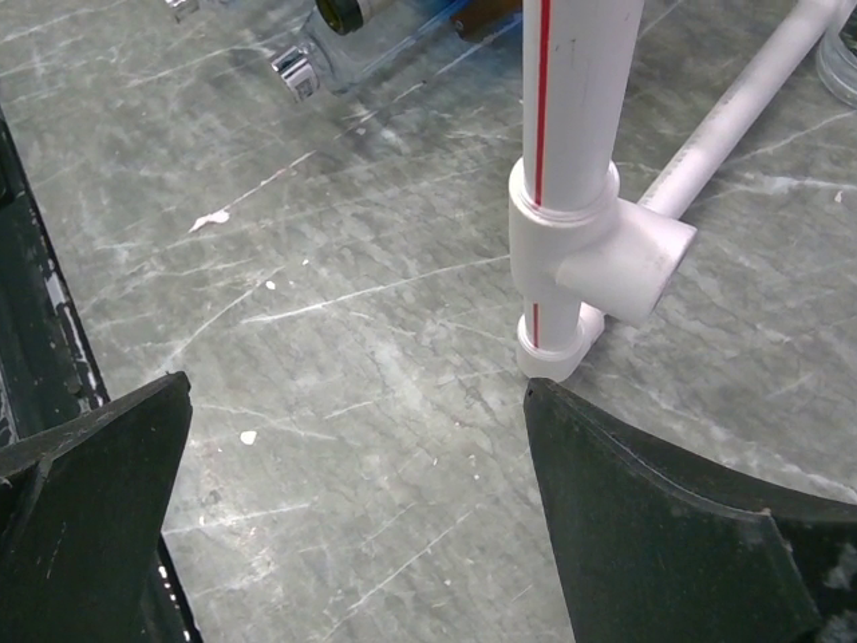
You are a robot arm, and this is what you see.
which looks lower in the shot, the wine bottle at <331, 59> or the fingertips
In the shot, the fingertips appear lower than the wine bottle at <331, 59>.
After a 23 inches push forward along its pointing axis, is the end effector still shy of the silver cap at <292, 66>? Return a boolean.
false
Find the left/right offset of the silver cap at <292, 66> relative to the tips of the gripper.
2.0 inches left.
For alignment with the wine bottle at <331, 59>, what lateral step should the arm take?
That's 1.0 inches left.
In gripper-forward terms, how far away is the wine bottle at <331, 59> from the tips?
11.4 inches or so.
